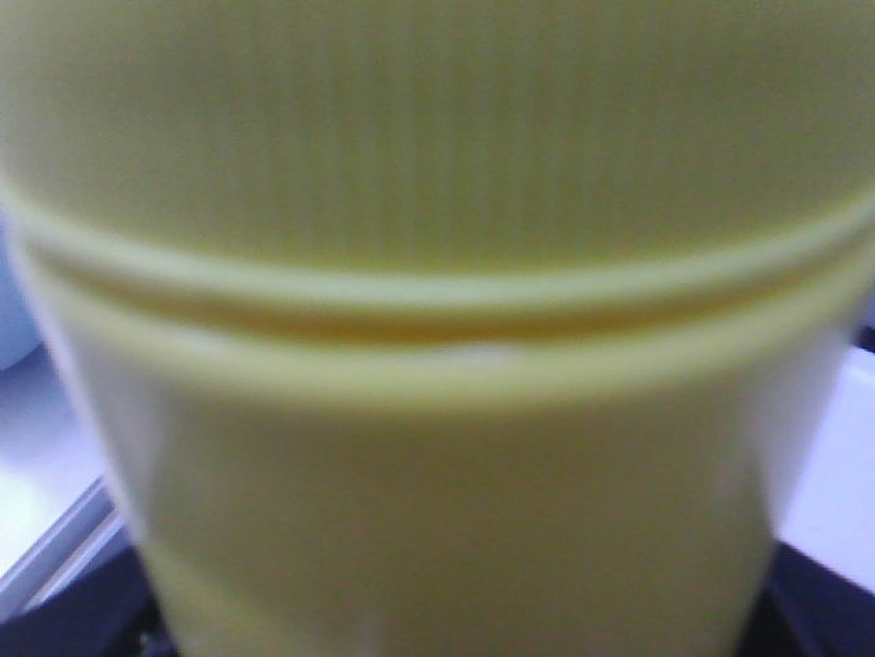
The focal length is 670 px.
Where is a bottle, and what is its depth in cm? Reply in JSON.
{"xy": [445, 308], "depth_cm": 7.9}
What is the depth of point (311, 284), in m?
0.081
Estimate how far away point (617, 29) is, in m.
0.084
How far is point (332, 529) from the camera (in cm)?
7.7
